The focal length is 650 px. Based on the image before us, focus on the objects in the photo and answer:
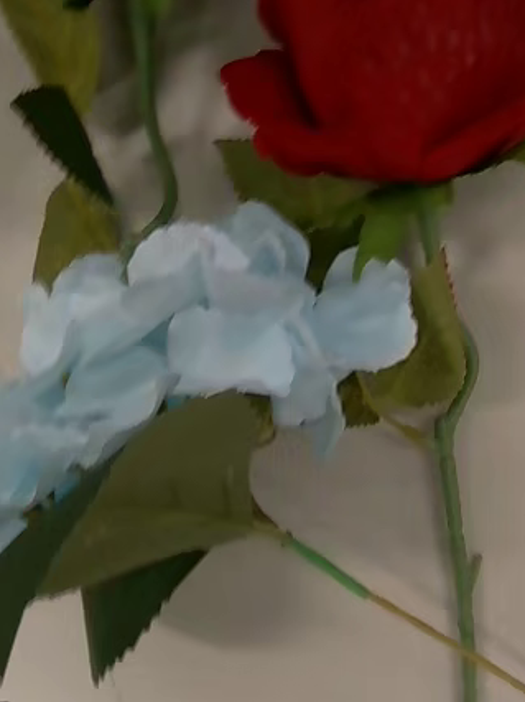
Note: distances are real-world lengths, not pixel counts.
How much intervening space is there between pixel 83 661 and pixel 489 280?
27.8cm

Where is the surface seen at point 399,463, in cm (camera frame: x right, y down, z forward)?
(4.8, 4.0, 22.4)

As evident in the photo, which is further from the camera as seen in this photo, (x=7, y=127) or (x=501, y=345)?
(x=7, y=127)

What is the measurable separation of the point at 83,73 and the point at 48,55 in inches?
0.58

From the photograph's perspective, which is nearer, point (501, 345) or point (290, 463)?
point (501, 345)

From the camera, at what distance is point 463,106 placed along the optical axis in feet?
0.461

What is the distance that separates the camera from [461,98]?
13.9 cm

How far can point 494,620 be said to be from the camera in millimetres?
225

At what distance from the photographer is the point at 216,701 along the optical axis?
0.295m

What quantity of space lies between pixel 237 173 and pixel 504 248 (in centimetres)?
8.6

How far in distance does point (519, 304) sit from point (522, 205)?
2.9 centimetres

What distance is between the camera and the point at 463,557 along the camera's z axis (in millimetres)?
219

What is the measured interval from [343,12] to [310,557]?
0.187 m

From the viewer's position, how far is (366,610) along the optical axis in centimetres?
24.6

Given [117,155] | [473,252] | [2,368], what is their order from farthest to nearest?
[2,368]
[117,155]
[473,252]

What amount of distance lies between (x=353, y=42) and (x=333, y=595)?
0.646 feet

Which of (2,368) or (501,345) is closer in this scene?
(501,345)

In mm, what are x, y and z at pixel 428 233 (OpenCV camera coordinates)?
(45, -32, 177)

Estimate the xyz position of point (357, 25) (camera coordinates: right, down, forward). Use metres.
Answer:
(0.020, -0.067, 0.137)

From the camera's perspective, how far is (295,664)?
0.269m

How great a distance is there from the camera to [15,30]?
21.9 centimetres

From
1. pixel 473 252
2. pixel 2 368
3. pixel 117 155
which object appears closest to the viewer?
pixel 473 252

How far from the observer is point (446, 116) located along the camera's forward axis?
0.466 feet
